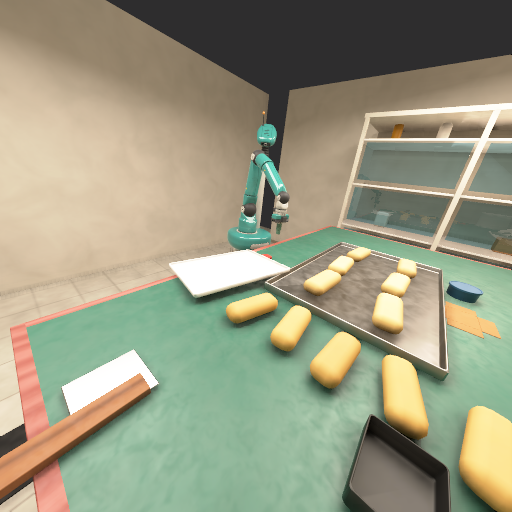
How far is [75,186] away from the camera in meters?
2.049

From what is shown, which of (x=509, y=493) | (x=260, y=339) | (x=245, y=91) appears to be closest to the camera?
(x=509, y=493)

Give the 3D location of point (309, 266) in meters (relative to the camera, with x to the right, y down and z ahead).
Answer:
(0.292, 0.057, 1.120)

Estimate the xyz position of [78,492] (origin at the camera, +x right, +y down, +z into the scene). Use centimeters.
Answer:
(-25.8, 34.3, 29.8)

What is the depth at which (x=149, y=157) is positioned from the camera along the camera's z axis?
246.8cm

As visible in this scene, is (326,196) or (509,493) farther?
(326,196)

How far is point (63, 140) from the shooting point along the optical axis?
1886 millimetres

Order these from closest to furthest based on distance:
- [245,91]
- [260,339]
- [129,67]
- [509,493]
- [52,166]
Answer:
[509,493] → [260,339] → [52,166] → [129,67] → [245,91]

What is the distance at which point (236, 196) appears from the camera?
3.757 meters

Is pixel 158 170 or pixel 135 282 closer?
pixel 135 282

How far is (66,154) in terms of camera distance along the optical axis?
1929 mm

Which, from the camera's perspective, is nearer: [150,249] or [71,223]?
[71,223]

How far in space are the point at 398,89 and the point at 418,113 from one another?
0.992m

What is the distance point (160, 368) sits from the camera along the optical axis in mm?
489

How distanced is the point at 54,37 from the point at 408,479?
3.150 meters

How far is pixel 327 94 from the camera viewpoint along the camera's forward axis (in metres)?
2.951

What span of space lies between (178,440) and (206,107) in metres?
3.430

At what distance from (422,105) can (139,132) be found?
3.240m

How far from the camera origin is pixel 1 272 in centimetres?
185.7

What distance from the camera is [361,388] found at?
49.6 cm

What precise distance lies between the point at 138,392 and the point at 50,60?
269.3 cm

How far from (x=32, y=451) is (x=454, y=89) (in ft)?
12.161

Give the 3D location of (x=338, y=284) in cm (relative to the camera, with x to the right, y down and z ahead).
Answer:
(38.5, 13.3, 95.9)
